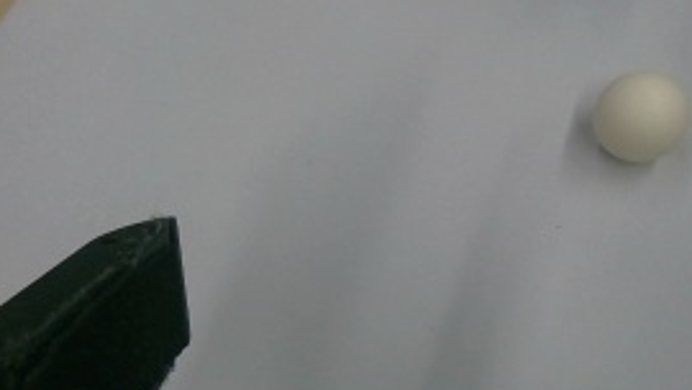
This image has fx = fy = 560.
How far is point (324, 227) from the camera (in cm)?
27.5
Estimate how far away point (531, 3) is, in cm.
31.3
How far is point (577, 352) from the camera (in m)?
0.235
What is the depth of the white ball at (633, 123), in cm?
23.0
